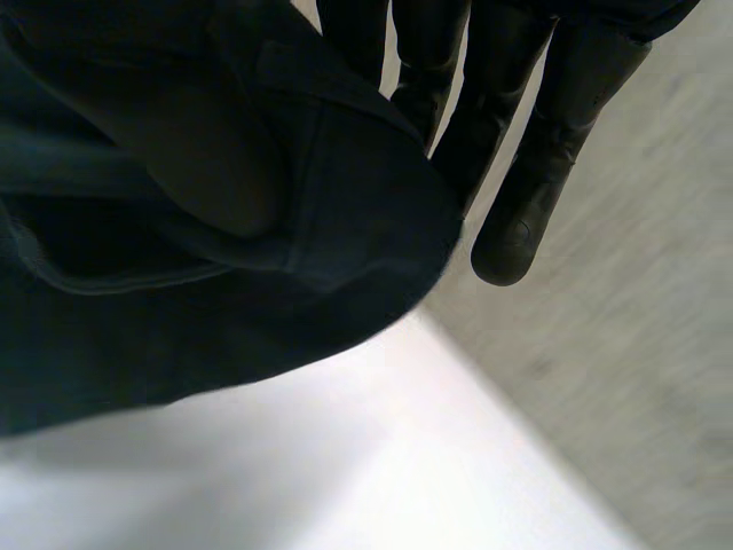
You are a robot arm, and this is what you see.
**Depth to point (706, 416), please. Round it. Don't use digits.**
fifty-one centimetres

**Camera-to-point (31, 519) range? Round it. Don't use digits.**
twenty-two centimetres

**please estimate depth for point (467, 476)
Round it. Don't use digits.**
forty-three centimetres

